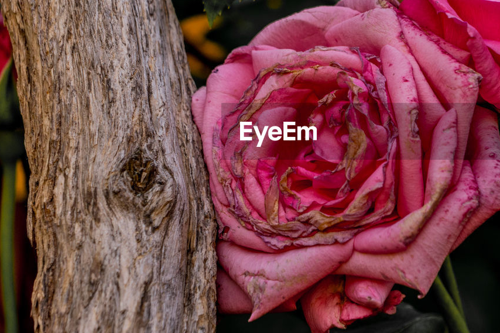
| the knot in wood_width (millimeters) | 13 |
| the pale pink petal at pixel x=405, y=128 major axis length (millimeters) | 46 |
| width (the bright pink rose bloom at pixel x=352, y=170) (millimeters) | 94 |
